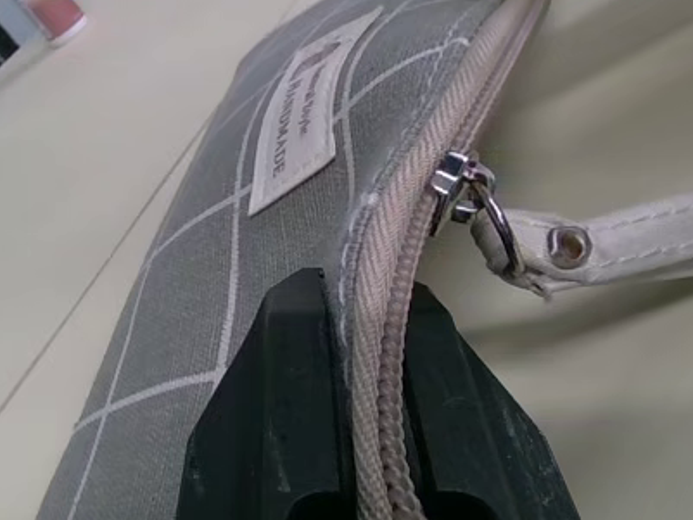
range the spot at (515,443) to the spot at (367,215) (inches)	1.3
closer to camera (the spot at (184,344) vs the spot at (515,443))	spot at (515,443)
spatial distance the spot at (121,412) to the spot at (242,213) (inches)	1.8
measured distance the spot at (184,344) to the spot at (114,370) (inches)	1.0
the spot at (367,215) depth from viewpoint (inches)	3.5
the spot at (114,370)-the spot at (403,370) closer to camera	spot at (403,370)
